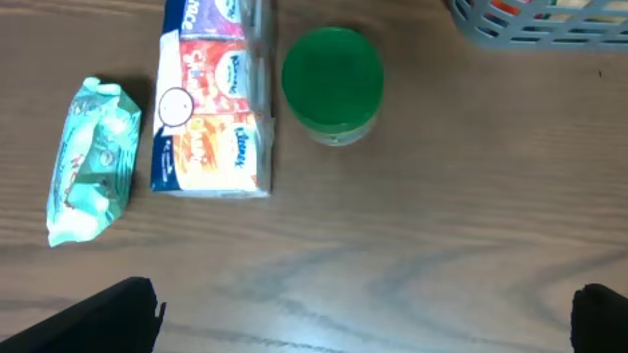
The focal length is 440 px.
To be in line with the small pale green packet at (92,161), the fingertips should slide 8 inches left.
From the end effector fingertips to the round green-lidded jar at (333,83) it is 8 inches.
Looking through the camera, the small pale green packet at (92,161) is about 12 inches away.
